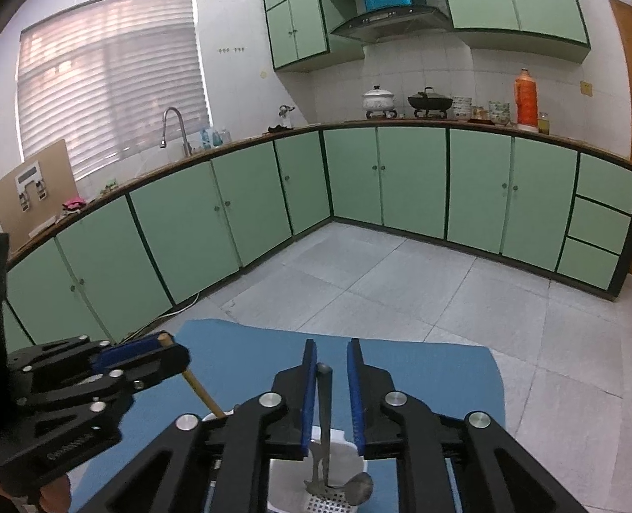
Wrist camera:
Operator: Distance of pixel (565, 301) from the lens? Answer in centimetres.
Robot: About 96.6 centimetres from the camera.
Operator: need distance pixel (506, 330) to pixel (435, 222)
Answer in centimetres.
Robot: Straight line: 83.2 centimetres.
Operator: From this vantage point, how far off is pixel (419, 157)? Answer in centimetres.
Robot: I'd estimate 145.4 centimetres.
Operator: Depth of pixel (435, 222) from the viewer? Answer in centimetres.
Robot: It's 157.9 centimetres away.
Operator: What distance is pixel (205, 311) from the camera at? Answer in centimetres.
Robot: It's 142.8 centimetres away.
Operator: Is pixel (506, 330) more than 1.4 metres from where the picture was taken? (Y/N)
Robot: N
